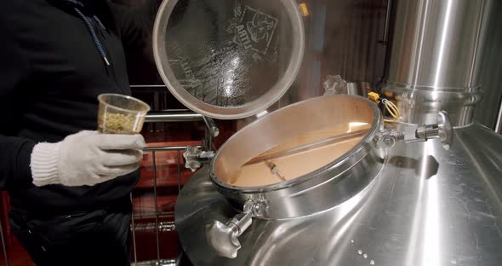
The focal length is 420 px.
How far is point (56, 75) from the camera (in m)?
0.907
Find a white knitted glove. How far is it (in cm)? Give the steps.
Position in the image: (86, 159)
Edge pixels: (31, 167), (145, 145)
Size in pixels = sqrt((145 - 31)**2 + (167 - 145)**2) = 116 px
Real size ~ 21.6 cm
Distance from the camera = focal length * real size / size in pixels = 420 * 21.6 / 116 = 78.2 cm
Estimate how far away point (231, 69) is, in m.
1.114
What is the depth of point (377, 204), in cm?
83.3
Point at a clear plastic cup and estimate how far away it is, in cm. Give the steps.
Position in the image: (121, 114)
Edge pixels: (98, 112), (145, 115)
Size in pixels = sqrt((145 - 98)**2 + (115 - 112)**2) = 47 px
Real size ~ 7.7 cm
Distance from the camera = focal length * real size / size in pixels = 420 * 7.7 / 47 = 68.8 cm
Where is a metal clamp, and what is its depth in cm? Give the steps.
Position in the image: (421, 133)
Edge pixels: (377, 141), (453, 128)
Size in pixels = sqrt((453 - 377)**2 + (141 - 128)**2) = 77 px
Real size ~ 15.9 cm
Distance from the camera = focal length * real size / size in pixels = 420 * 15.9 / 77 = 86.7 cm
